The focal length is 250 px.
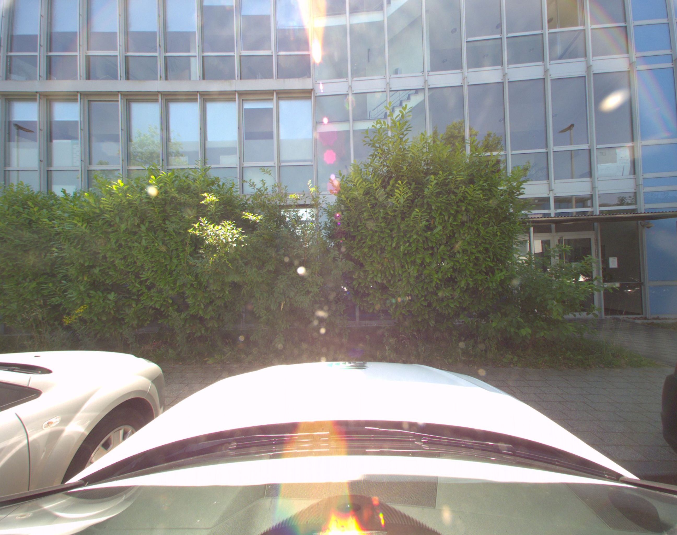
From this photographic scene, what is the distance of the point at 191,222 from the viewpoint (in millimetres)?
4043

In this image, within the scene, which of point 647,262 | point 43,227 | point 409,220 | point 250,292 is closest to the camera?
point 409,220

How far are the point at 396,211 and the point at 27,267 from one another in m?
6.42

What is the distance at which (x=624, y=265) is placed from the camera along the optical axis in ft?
25.9

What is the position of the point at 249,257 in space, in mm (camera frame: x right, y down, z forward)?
(-1311, -116, 3536)

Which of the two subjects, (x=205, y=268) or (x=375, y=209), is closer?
(x=205, y=268)

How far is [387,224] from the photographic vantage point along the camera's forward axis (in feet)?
12.7

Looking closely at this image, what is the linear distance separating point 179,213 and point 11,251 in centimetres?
313

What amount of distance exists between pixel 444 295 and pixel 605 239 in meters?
8.71

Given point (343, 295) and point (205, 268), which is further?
point (343, 295)

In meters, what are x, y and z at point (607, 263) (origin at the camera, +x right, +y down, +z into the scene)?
(7.84, -0.07, 7.51)

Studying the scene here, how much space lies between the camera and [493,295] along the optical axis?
4.31 metres

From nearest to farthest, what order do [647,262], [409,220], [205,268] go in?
1. [205,268]
2. [409,220]
3. [647,262]

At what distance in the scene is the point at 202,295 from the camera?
3.95 metres

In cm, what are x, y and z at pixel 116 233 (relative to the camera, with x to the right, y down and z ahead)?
(-360, -51, 402)

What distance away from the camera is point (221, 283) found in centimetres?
382

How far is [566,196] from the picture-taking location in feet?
25.5

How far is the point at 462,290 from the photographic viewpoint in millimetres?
4158

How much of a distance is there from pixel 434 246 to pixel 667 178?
927cm

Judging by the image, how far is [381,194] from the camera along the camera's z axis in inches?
165

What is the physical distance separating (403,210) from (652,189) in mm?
9098

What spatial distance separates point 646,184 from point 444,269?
8613mm

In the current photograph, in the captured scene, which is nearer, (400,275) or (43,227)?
(400,275)
